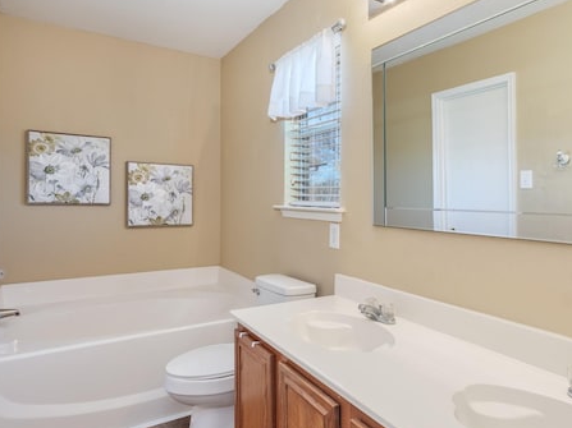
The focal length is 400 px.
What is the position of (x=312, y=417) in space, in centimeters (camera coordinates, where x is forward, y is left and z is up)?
(113, -8, -58)

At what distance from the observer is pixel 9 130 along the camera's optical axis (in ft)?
9.31

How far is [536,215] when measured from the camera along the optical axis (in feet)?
3.62

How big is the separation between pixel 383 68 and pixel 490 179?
71 centimetres

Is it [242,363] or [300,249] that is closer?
[242,363]

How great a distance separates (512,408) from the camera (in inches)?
37.5

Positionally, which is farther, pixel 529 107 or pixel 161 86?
pixel 161 86

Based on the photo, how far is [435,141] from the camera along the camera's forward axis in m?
1.47

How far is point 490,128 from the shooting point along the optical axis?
49.1 inches

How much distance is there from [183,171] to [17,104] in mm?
1172

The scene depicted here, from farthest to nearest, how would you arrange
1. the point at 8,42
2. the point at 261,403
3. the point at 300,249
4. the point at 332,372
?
the point at 8,42
the point at 300,249
the point at 261,403
the point at 332,372

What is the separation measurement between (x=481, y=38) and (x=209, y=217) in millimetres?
2673

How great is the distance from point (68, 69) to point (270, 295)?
2.23 metres

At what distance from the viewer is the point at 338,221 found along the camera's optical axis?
6.43ft

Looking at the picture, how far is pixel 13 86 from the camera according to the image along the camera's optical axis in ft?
9.31

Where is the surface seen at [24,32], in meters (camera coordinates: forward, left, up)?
(2.86, 1.76, 1.24)

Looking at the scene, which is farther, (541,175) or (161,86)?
(161,86)

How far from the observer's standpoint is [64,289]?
9.87 feet

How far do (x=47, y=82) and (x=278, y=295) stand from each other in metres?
2.26

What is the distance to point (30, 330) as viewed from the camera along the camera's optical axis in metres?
2.66

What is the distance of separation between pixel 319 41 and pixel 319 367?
1586 mm

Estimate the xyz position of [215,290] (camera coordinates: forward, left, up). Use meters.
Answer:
(3.36, 0.56, -0.63)

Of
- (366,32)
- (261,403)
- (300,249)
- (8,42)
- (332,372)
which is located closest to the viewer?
(332,372)
